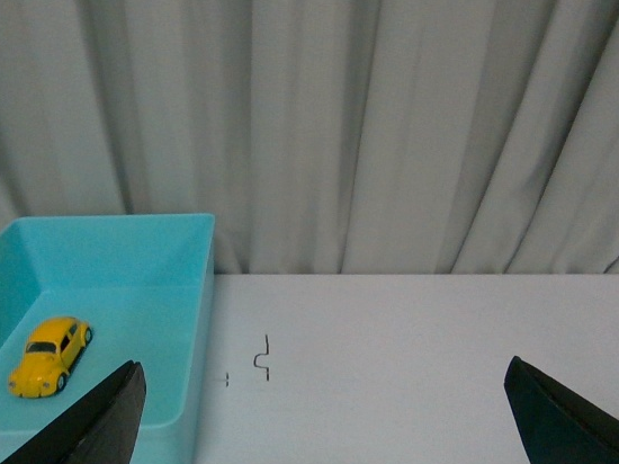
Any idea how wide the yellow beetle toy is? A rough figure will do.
4 cm
